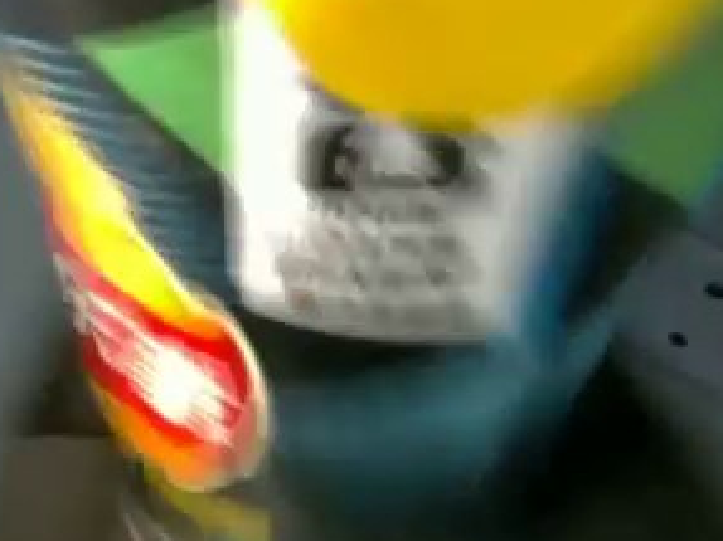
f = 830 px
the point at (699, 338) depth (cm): 25.5
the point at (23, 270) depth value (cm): 25.8
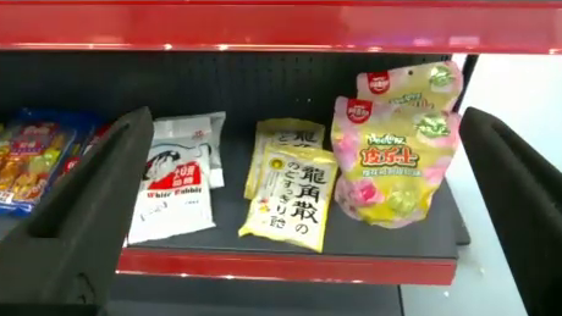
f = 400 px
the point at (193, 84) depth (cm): 75.8
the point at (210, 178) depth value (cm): 68.5
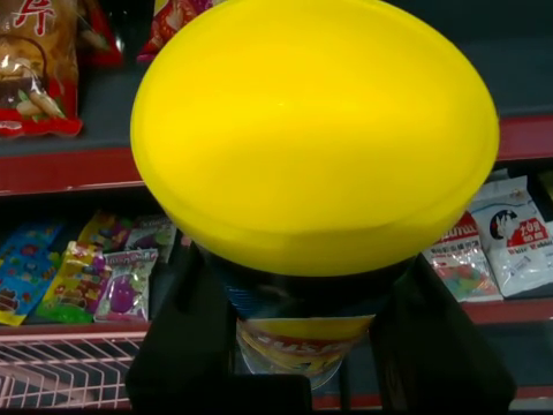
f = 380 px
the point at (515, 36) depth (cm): 44.8
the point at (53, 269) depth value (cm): 76.6
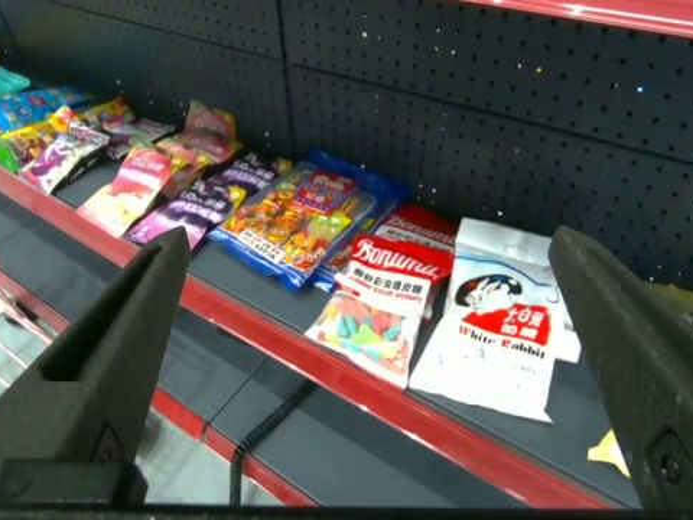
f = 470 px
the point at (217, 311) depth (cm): 60.4
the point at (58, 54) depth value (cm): 101.3
